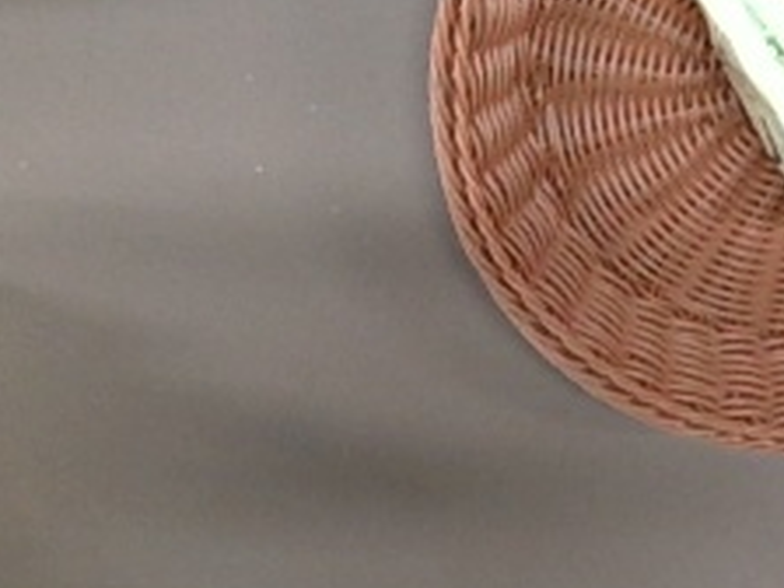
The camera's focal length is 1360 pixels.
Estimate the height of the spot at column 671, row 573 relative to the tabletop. around 0.0 inches
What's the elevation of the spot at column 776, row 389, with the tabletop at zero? around 1.5 inches
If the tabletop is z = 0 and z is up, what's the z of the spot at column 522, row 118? around 0.8 inches
